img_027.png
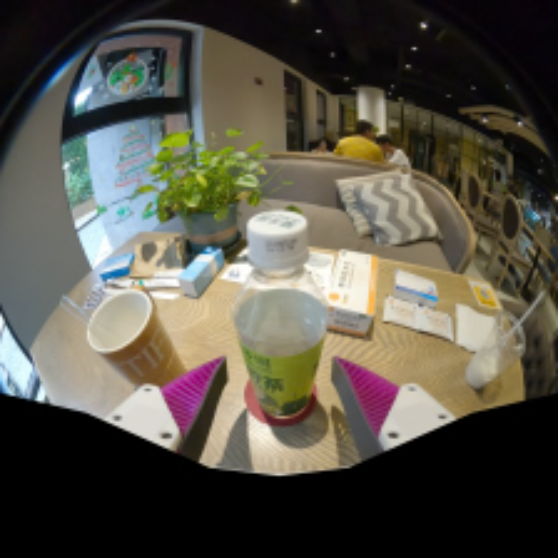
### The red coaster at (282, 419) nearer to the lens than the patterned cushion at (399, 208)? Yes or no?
Yes

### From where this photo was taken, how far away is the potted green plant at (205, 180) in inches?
14.3

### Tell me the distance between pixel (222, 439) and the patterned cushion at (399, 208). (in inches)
44.8

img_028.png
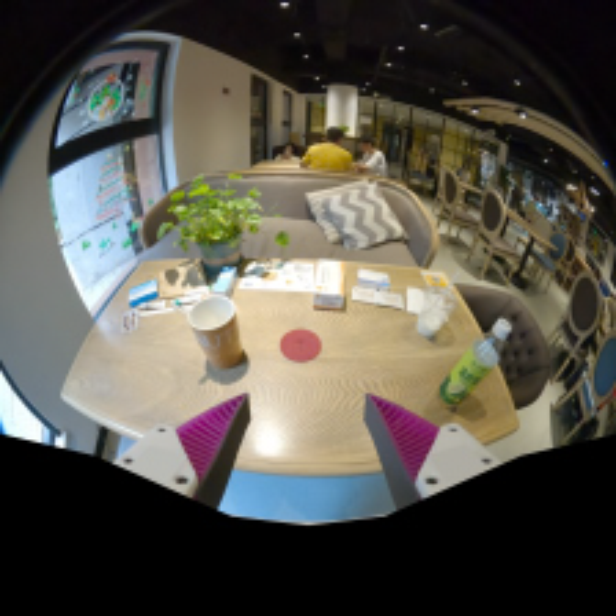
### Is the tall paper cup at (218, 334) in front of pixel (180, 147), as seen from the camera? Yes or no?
Yes

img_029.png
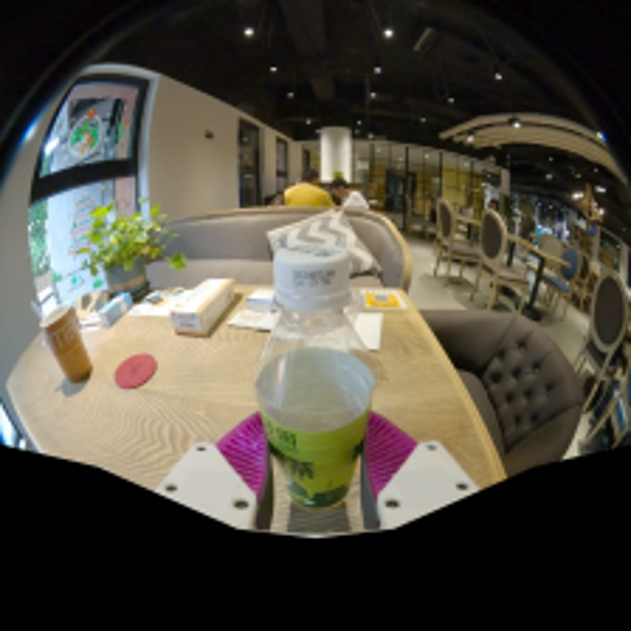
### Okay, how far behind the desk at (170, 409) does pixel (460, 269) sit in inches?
102.4

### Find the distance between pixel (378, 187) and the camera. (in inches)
215.7

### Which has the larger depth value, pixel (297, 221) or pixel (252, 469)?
pixel (297, 221)

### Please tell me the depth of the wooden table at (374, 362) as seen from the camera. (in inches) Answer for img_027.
10.6

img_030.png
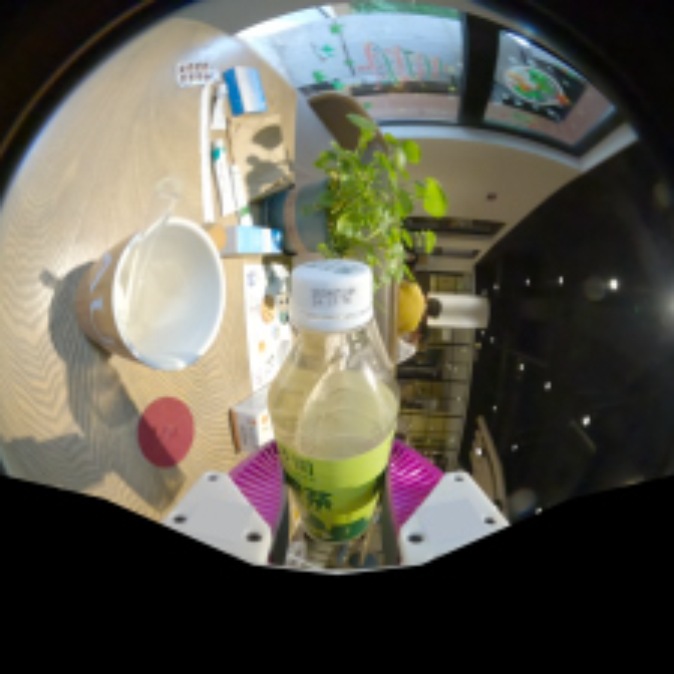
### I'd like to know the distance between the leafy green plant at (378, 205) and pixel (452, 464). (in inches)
296.1

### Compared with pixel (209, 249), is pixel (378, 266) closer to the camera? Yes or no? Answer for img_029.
Yes

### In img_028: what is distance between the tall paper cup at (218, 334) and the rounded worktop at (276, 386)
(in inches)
5.9

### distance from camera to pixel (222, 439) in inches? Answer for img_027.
7.5

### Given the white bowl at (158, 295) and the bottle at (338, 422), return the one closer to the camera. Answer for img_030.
bottle

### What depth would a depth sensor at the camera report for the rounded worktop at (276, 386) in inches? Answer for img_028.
17.3

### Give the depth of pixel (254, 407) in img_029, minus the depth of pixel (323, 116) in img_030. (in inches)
-23.7

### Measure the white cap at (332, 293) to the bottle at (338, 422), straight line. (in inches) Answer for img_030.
1.7

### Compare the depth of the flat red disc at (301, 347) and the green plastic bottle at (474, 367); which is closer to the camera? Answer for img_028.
green plastic bottle

